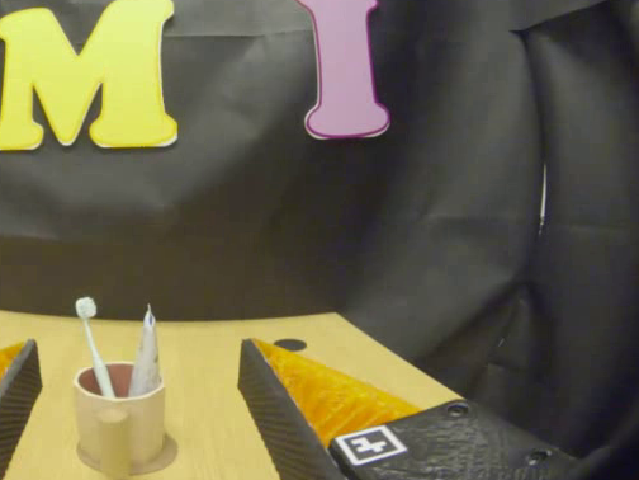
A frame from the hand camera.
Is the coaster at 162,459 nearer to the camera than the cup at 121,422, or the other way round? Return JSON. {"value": "cup"}
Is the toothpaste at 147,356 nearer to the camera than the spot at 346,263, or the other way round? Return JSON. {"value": "toothpaste at 147,356"}
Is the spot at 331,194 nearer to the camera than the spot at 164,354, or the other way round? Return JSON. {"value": "spot at 164,354"}
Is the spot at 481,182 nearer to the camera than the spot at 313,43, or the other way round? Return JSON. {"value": "spot at 313,43"}
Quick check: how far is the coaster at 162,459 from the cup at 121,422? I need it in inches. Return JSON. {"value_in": 4.9}
